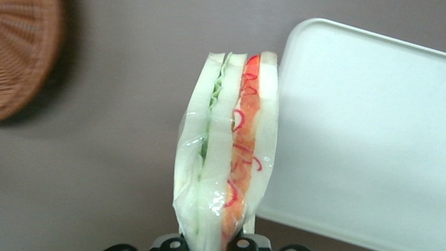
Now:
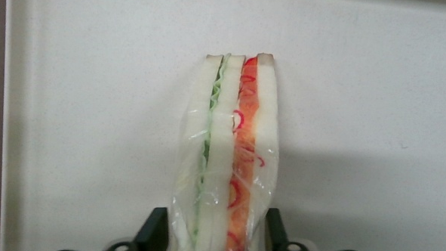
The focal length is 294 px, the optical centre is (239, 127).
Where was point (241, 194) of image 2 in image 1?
moved
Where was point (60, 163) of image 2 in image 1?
[289, 132]
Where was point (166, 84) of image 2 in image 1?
[358, 101]
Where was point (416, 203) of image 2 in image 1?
out of view
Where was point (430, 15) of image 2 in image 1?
out of view
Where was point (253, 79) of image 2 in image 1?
moved
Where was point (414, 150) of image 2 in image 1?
out of view
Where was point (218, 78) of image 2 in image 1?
moved
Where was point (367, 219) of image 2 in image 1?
out of view
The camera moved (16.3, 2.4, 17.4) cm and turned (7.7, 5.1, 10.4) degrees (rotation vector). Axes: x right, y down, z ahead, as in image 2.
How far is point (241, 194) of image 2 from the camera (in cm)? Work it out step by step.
In image 1: it moved, so can't triangulate
Depth ~ 12.9 cm
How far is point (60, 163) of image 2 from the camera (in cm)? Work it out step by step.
In image 1: (289, 132)
Lens distortion: small
With the camera's turn undone = (289, 132) rotated by (-7.7, -5.1, -10.4) degrees = (267, 165)
Parallax in x = 267 - 60 = 207 px
Pixels from centre = 267 - 239 = 28 px
Depth = (focal length * move right - pixels from centre * move ahead) / parallax = (294 * 16.3 - 28 * 17.4) / 207 = (4792.2 - 487.2) / 207 = 4305 / 207 = 20.8 cm
